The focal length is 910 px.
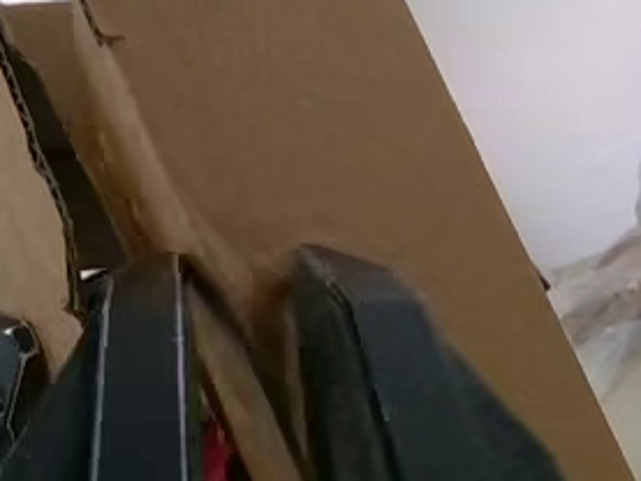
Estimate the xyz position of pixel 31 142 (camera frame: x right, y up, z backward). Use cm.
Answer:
(-3.6, 1.2, -11.0)

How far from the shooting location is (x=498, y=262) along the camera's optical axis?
0.469ft

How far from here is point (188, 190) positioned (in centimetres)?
10.4

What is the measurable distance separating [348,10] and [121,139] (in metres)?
0.051

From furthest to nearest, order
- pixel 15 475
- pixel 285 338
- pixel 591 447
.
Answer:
1. pixel 591 447
2. pixel 285 338
3. pixel 15 475

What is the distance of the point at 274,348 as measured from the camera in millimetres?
101

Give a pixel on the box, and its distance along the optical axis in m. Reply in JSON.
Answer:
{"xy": [318, 142], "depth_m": 0.124}

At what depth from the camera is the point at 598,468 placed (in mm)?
140

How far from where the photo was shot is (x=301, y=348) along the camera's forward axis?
88 millimetres

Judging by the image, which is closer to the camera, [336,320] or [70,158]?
[336,320]

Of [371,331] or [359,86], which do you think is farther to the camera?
[359,86]

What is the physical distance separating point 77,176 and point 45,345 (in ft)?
0.095

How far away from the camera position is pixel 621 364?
59.8 cm

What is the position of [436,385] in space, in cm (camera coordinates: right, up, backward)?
(0.9, -1.1, -7.2)

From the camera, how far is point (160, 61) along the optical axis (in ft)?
0.366

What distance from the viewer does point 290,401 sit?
98 mm

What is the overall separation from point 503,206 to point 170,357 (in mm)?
88
